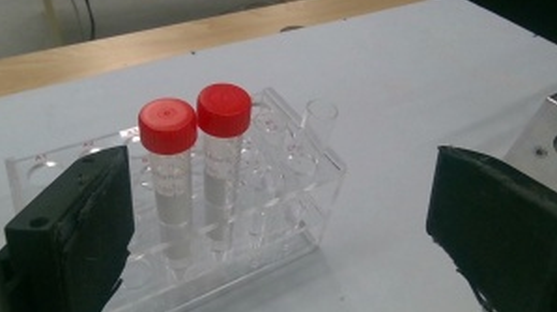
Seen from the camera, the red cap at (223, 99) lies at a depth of 153 mm.
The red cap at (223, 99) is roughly 19 mm across.
